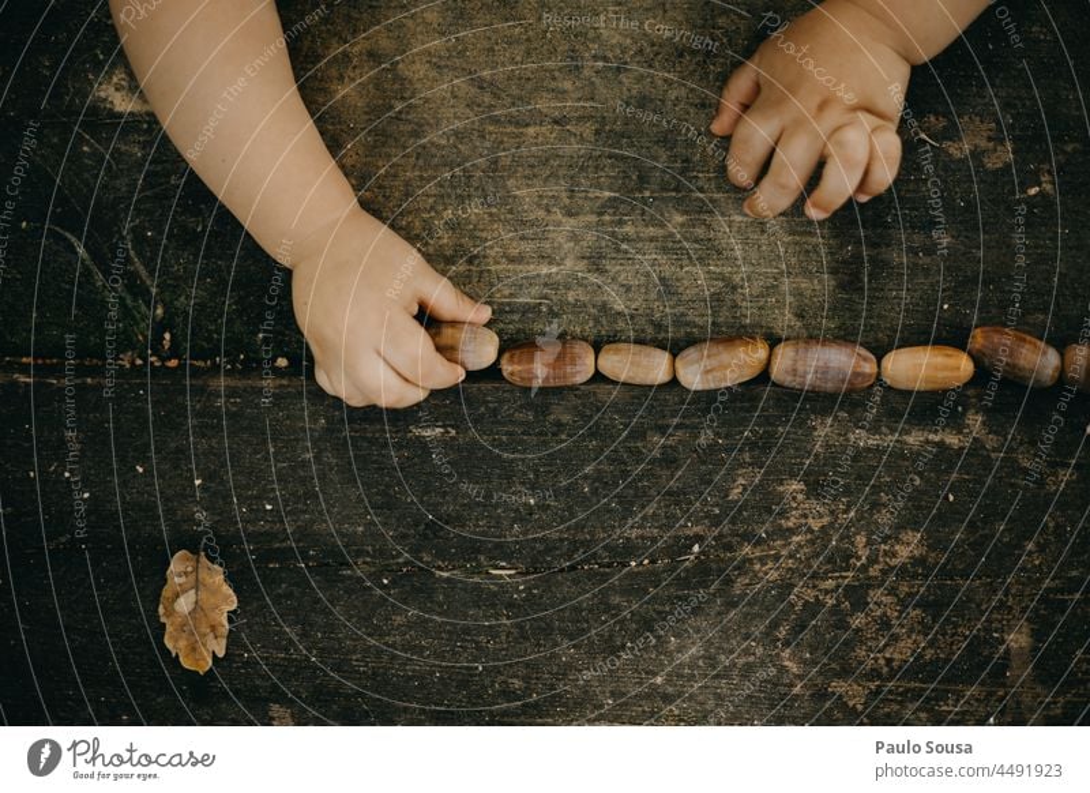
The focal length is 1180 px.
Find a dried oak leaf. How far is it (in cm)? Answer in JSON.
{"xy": [195, 611], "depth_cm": 37.7}
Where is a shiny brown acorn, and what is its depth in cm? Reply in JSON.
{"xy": [822, 365], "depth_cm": 37.2}
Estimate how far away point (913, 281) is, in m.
0.378
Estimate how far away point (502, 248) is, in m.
0.379
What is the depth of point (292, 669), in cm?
37.6
